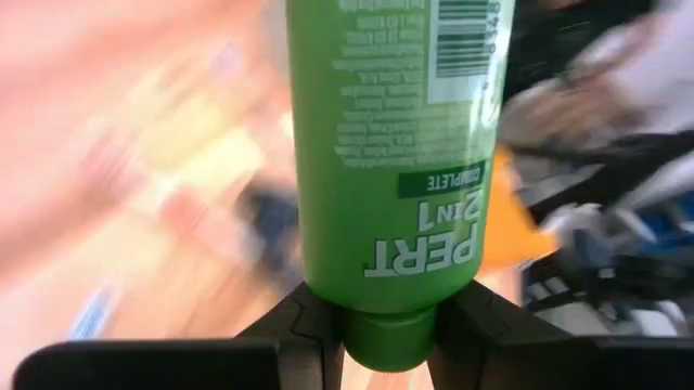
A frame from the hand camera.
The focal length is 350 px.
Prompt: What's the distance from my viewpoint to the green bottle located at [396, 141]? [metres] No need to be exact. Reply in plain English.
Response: Looking through the camera, the green bottle located at [396, 141] is about 0.07 metres away.

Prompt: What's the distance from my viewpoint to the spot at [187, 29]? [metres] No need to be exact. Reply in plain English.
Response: Looking through the camera, the spot at [187, 29] is about 0.39 metres away.

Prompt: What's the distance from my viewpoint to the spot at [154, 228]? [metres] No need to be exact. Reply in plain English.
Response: Looking through the camera, the spot at [154, 228] is about 0.27 metres away.

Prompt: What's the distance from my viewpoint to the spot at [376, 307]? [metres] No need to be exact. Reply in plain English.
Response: Looking through the camera, the spot at [376, 307] is about 0.07 metres away.

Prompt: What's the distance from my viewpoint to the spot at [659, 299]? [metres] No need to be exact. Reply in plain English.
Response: Looking through the camera, the spot at [659, 299] is about 0.69 metres away.

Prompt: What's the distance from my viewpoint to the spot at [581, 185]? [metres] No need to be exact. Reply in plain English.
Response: Looking through the camera, the spot at [581, 185] is about 0.67 metres away.

